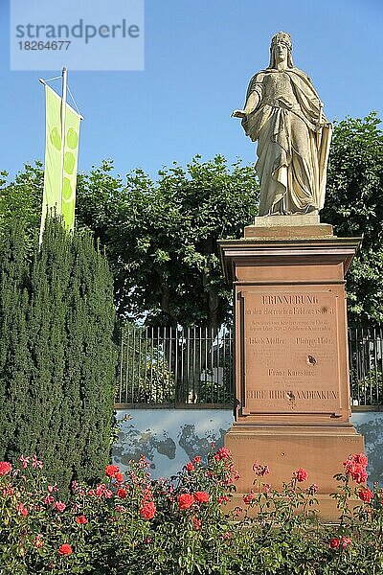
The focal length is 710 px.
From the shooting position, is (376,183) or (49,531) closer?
(49,531)

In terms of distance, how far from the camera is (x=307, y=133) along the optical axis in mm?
8164

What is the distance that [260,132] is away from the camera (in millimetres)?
8289

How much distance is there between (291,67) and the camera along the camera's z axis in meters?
8.44

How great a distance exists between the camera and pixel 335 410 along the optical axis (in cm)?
713

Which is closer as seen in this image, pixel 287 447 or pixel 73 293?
pixel 287 447

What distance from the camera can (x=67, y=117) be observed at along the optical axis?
14031 millimetres

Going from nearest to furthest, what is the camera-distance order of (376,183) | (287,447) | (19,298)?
(287,447) < (19,298) < (376,183)

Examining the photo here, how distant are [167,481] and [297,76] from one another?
4.86 m

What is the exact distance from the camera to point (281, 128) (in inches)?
319

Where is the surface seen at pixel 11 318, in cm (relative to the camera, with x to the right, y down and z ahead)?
(-217, 38, 860)

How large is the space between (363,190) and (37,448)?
13.0 metres

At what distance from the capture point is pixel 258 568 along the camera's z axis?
4.79 m

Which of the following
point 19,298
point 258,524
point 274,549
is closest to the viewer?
point 274,549

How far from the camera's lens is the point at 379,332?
13.7m

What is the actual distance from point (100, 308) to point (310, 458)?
3.92 m

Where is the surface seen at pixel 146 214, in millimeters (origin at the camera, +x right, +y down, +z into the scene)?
(-1260, -2072, 20125)

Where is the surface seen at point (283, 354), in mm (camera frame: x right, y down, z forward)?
(950, 684, 7312)

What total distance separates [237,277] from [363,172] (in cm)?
1233

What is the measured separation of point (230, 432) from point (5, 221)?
39.2ft

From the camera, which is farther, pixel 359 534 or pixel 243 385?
pixel 243 385

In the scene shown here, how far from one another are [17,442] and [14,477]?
6.72 feet

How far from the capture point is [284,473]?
6.96 meters
